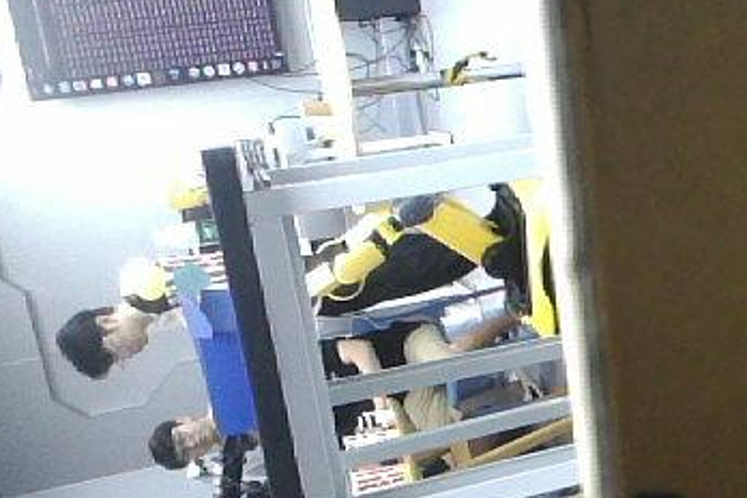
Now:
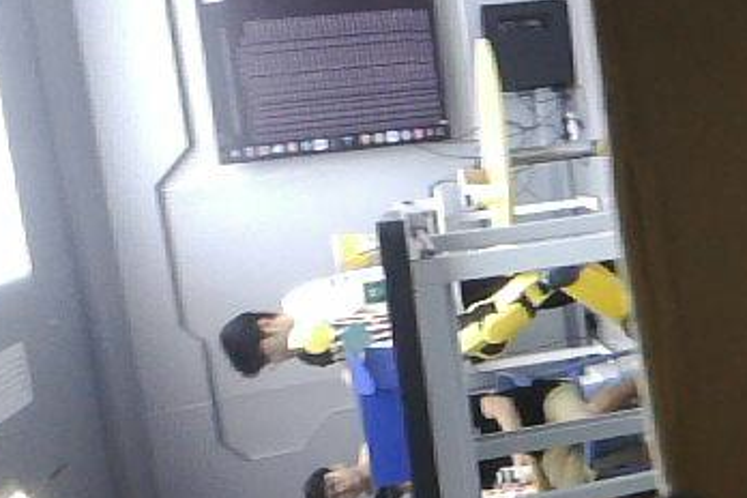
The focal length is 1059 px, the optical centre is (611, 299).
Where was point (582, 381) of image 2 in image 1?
[444, 321]
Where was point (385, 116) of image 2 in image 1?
[213, 48]
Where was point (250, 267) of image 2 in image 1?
[72, 212]
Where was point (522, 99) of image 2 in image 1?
[364, 30]
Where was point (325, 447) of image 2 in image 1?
[170, 400]
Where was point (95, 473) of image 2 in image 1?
out of view
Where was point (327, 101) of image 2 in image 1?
[147, 32]
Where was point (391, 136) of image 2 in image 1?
[222, 69]
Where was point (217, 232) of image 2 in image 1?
[33, 176]
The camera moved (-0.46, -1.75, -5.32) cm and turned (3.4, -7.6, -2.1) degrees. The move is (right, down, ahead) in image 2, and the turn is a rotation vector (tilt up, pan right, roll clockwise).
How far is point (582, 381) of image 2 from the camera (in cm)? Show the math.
Same point in image 1: (444, 321)
Lens distortion: small
Corrected for the turn = (444, 321) rotated by (-3.4, 7.6, 2.1) degrees = (584, 380)
Disparity in x = 584 - 582 = 2 px, too small to triangulate
Depth by eye ≈ 388.5 cm
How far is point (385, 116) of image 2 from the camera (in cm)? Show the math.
Same point in image 1: (213, 48)
Lens distortion: small
Corrected for the turn = (213, 48) rotated by (-3.4, 7.6, 2.1) degrees = (378, 111)
Disparity in x = 378 - 385 = -7 px, too small to triangulate
Depth by eye ≈ 519.6 cm
